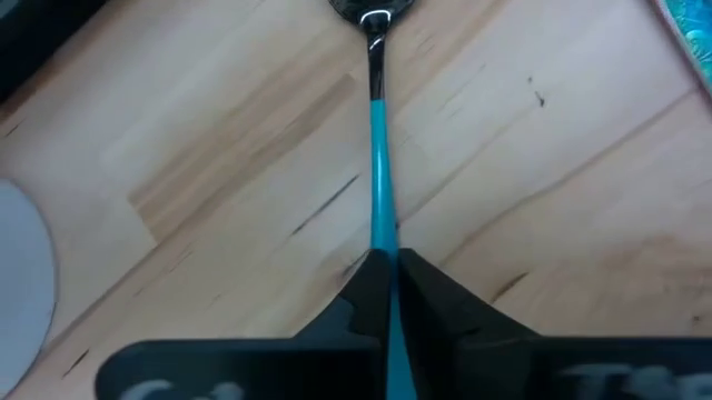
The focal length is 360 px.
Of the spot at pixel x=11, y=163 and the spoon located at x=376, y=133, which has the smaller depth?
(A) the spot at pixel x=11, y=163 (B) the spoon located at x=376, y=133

B

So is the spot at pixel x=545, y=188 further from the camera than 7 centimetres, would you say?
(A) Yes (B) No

A

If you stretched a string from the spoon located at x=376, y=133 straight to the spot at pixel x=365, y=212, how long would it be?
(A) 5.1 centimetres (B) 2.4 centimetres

B

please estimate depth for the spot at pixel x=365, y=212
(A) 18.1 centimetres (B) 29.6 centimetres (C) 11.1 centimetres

C

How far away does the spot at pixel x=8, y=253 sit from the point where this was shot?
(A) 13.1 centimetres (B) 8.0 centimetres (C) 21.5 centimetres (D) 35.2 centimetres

A

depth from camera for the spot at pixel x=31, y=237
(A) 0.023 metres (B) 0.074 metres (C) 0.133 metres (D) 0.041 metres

C

